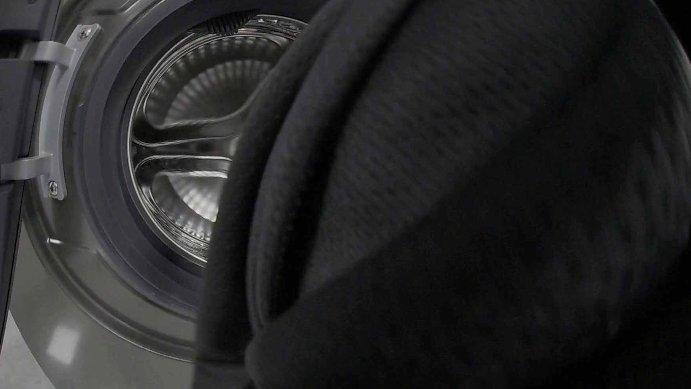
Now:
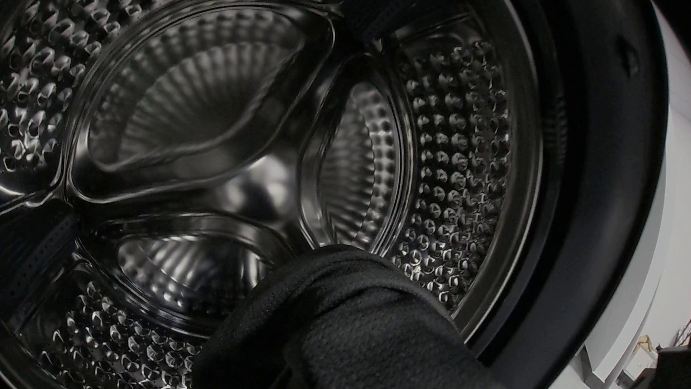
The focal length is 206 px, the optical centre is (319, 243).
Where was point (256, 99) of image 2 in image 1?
[251, 94]
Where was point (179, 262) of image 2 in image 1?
[193, 190]
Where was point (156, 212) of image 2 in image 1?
[185, 154]
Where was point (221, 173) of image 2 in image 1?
[228, 135]
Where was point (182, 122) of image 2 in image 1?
[207, 104]
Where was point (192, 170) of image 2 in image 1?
[211, 132]
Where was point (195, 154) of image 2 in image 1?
[214, 123]
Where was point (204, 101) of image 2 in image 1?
[221, 94]
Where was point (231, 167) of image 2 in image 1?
[234, 132]
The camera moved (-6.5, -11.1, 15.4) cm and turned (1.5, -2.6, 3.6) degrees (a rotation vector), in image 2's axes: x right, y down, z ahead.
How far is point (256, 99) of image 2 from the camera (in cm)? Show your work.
Match in image 1: (251, 94)
Lens distortion: too large to triangulate
Depth by eye ~ 19.5 cm
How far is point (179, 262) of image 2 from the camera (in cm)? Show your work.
Match in image 1: (193, 190)
Lens distortion: too large to triangulate
Depth by eye ~ 24.5 cm
